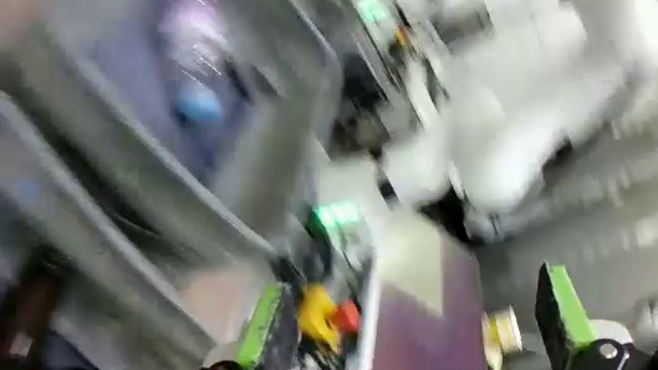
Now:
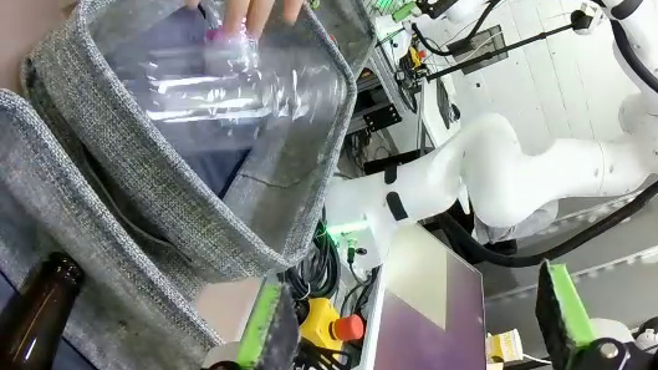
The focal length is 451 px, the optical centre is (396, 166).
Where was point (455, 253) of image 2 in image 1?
[449, 236]
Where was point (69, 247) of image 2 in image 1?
[56, 242]
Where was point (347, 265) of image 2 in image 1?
[340, 253]
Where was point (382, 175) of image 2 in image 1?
[372, 160]
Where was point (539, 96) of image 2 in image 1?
[529, 79]
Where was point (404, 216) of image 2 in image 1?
[396, 201]
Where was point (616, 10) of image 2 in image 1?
moved
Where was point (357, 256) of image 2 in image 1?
[350, 242]
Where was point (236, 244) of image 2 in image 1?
[221, 230]
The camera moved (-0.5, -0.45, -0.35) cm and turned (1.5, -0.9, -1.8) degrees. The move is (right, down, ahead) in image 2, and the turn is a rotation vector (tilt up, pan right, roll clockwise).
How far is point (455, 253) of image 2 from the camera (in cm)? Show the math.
Match in image 1: (449, 236)
Lens distortion: small
With the camera's turn undone = (449, 236) rotated by (-1.5, 0.9, 1.8) degrees = (454, 250)
Shift in y = 250 - 253 = -3 px, too small to triangulate
Depth by eye ≈ 123.2 cm
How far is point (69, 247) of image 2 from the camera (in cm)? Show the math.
Match in image 1: (56, 242)
Lens distortion: too large to triangulate
Depth by eye ≈ 18.9 cm
